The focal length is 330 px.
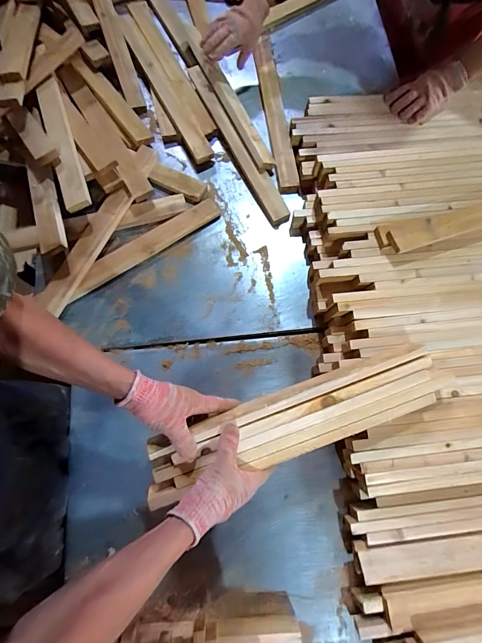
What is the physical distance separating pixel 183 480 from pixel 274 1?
1265 millimetres

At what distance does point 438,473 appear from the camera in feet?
1.95

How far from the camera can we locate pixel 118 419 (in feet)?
2.28

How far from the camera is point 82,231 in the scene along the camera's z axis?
77.7 cm

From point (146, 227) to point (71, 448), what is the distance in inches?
20.23

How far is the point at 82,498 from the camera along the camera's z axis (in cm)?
65.4

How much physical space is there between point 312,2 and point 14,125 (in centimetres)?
91.2

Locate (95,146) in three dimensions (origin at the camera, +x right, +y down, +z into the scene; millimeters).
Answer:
(-334, -401, 761)

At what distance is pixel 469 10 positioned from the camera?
0.90 m

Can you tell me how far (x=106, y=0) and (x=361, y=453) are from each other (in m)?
1.29

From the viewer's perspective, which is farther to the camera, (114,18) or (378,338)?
(114,18)

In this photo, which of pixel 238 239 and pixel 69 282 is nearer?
pixel 69 282

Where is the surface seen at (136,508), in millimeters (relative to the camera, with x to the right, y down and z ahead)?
(-207, 371, 659)

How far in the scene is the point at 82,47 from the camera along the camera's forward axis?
848 millimetres

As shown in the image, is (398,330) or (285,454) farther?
(398,330)

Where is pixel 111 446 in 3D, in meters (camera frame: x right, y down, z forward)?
(-0.266, 0.257, 0.682)

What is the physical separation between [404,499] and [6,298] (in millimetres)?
722

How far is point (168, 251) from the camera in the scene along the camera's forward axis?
78.5cm

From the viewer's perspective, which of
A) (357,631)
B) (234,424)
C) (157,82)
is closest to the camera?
(234,424)

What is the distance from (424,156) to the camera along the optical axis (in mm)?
769

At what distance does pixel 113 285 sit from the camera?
76.5cm

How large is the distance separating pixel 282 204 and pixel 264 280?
205 mm

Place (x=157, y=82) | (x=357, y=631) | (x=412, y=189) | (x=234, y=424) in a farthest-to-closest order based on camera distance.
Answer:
(x=157, y=82) > (x=412, y=189) > (x=357, y=631) > (x=234, y=424)
